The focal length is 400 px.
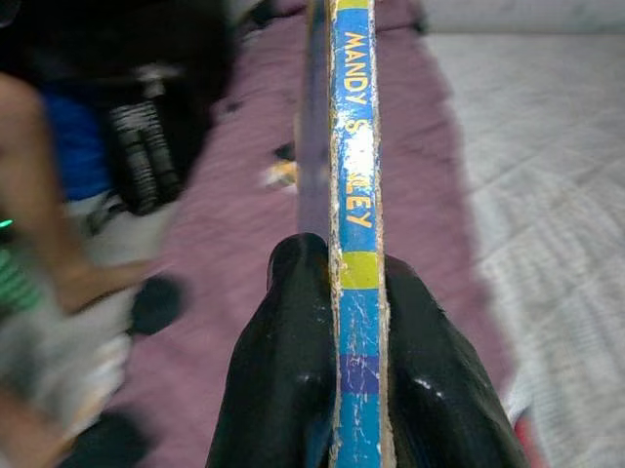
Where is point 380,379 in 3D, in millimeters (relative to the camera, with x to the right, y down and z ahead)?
(10, 23, 62)

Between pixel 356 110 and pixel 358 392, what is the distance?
2.03 inches

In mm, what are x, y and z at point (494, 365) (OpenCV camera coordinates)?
(174, 128, 387)

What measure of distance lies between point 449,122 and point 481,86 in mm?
195

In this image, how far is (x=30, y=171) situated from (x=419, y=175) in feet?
2.619

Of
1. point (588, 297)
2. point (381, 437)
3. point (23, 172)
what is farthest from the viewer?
point (23, 172)

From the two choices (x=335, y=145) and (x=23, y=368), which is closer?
(x=335, y=145)

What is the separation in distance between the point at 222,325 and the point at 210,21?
0.885 metres

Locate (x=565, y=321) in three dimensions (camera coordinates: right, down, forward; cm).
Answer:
(28.0, 9.8, 44.4)

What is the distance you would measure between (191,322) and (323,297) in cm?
38.3

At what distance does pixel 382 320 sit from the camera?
2.56 inches

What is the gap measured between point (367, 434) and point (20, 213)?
3.357 ft

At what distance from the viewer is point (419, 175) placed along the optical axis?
2.008 feet

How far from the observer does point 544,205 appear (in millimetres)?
593

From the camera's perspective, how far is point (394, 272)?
0.253ft

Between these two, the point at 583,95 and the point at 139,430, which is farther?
the point at 583,95

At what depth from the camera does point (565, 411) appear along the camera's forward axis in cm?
37.2

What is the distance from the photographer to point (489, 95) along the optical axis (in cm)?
86.8

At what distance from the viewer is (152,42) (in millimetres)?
874

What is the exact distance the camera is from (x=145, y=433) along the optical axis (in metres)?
0.331

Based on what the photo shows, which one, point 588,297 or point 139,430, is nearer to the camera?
point 139,430

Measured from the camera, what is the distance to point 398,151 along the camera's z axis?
657 mm

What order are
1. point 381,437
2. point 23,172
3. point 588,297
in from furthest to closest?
1. point 23,172
2. point 588,297
3. point 381,437
